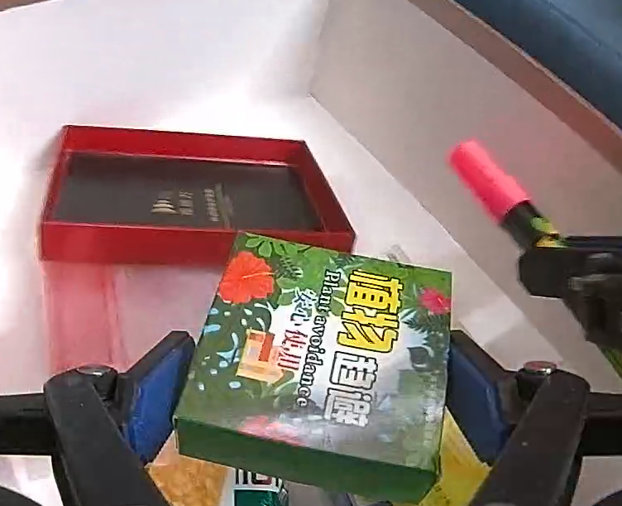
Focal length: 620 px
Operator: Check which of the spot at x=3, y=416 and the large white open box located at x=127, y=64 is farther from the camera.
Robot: The large white open box located at x=127, y=64.
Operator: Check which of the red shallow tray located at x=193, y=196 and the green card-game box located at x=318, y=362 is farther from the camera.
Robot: The red shallow tray.
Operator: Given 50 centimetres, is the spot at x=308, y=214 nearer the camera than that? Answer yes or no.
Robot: Yes.
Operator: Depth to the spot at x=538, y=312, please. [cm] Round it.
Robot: 31 centimetres.
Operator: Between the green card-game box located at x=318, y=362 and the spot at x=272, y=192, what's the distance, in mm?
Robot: 194 millimetres.
